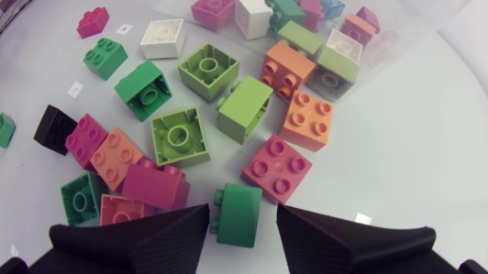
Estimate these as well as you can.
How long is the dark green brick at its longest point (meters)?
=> ~0.031 meters
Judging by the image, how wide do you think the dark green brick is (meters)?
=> ~0.019 meters
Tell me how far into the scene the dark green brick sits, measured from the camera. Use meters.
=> ~0.102 meters
